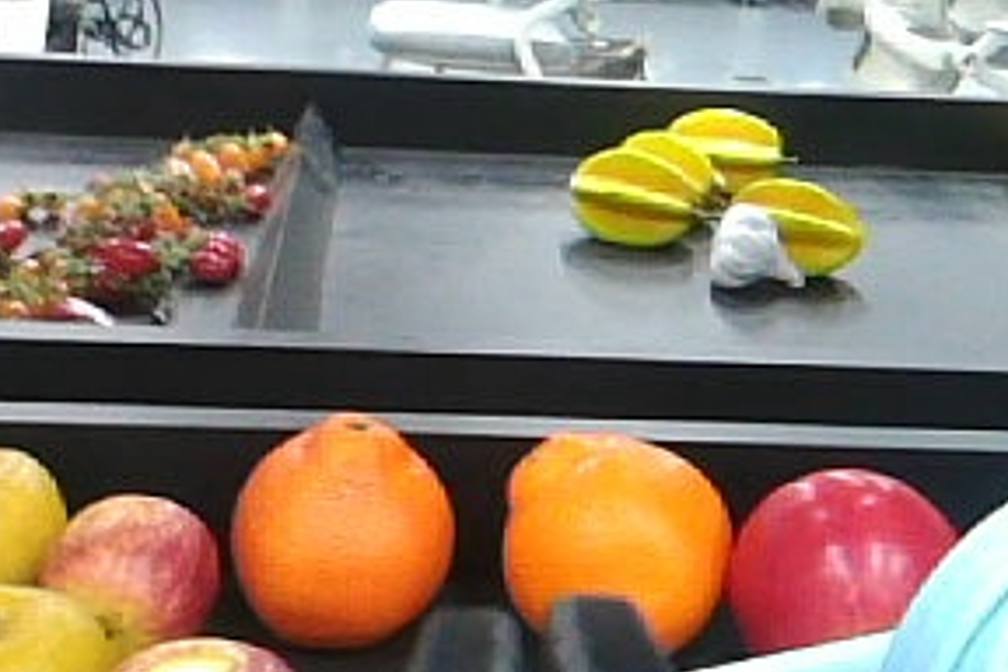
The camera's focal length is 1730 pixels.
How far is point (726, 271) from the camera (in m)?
1.182
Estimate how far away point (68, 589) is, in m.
0.650
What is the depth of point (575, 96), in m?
1.511
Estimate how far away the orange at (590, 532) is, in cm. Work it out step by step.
Actual size ≈ 8.8 cm
Opposite edges: (509, 519), (727, 555)
Size in the image = √((727 - 509)² + (555 - 519)²) = 221 px
Distance = focal length · actual size / size in the image = 1730 · 8.8 / 221 = 68.9 cm
